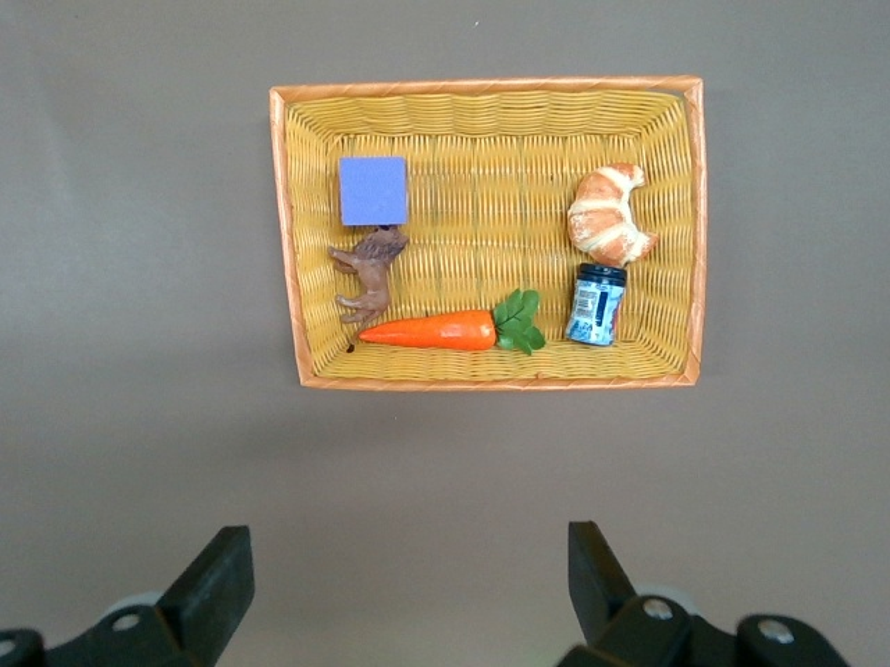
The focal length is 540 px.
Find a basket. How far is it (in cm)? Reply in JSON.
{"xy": [498, 152], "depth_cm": 54.8}
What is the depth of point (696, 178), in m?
0.495
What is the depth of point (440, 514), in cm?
61.3
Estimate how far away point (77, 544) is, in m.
0.630
